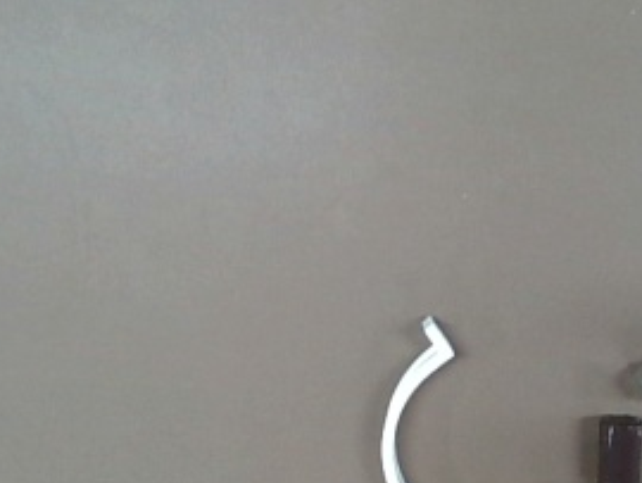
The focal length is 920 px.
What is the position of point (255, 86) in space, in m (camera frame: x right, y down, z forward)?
(-0.040, -0.098, 0.615)

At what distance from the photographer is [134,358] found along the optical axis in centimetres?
64.0

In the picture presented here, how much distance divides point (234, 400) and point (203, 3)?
25.9 cm

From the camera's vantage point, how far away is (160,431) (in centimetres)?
64.2

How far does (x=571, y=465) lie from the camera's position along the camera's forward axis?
604mm

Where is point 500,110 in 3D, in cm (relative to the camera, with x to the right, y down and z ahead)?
(11.6, -8.3, 59.4)

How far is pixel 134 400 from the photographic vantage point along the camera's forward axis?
64.3 cm

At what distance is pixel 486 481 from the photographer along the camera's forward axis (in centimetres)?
61.3

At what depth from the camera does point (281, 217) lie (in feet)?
2.032

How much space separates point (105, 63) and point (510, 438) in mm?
362

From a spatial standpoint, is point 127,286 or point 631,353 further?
point 127,286

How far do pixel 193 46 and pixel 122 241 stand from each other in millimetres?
135

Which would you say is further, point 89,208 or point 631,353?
point 89,208

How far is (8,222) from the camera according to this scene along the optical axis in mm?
645

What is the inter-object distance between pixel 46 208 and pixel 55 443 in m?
0.162

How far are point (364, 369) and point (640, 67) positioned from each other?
265 millimetres

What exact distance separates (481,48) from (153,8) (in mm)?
210

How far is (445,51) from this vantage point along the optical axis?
597 mm

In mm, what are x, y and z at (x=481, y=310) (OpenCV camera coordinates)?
(107, 46, 605)

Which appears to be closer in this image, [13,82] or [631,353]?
[631,353]

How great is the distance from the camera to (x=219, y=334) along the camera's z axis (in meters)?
0.631
